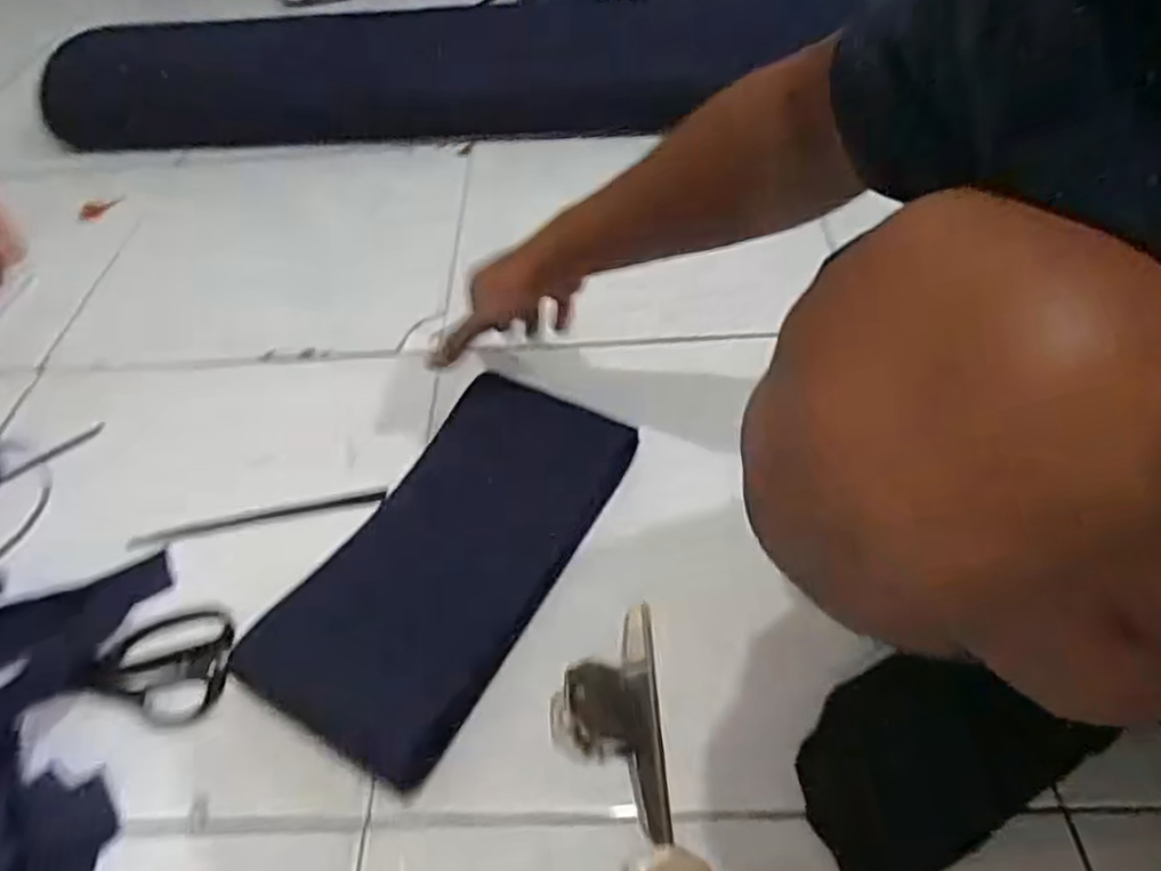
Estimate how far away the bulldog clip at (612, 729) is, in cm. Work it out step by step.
Endpoints: (633, 606), (659, 847)
Actual size ≈ 14.9 cm
Size in pixels = sqrt((659 - 633)^2 + (847 - 606)^2) = 242 px
Focal length ≈ 810 px
Distance from the camera = focal length * actual size / size in pixels = 810 * 14.9 / 242 = 49.9 cm
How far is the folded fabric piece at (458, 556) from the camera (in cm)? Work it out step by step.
Endpoints: (546, 393), (314, 737)
Actual size ≈ 30.1 cm
Size in pixels = sqrt((546 - 314)^2 + (737 - 393)^2) = 415 px
Distance from the camera = focal length * actual size / size in pixels = 810 * 30.1 / 415 = 58.7 cm
